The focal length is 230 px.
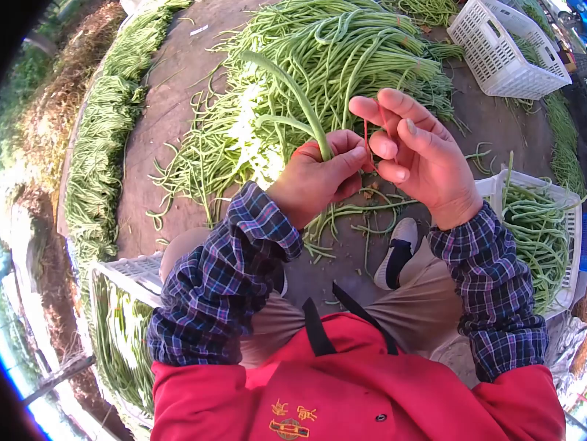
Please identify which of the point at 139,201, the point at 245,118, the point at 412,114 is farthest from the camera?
the point at 139,201

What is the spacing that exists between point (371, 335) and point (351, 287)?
0.348 meters

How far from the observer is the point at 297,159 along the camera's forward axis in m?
0.194

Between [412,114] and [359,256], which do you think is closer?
[412,114]

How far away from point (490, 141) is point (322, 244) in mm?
855

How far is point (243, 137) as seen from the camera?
60.8 cm

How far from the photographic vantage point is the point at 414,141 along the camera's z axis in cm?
15.1

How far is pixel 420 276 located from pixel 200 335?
13.77 inches

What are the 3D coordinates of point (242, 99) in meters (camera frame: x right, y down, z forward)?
(-0.161, -0.357, 0.596)

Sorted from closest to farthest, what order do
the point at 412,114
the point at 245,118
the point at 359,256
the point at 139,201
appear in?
the point at 412,114, the point at 245,118, the point at 359,256, the point at 139,201

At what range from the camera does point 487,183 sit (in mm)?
362

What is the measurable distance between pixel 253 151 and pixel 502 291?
64.0 cm

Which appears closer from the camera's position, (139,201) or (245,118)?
(245,118)

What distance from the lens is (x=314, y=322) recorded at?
15.24 inches

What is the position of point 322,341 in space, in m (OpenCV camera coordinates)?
(0.044, 0.196, 0.329)

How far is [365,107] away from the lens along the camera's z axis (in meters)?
0.160

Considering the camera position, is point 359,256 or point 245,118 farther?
point 359,256

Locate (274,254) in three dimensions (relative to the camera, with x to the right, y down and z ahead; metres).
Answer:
(-0.018, 0.031, 0.207)

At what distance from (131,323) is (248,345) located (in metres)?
0.342

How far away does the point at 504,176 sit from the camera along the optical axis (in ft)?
1.072

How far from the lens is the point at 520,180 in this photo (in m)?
0.352

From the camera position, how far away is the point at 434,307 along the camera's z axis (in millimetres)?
308

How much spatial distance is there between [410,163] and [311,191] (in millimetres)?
103
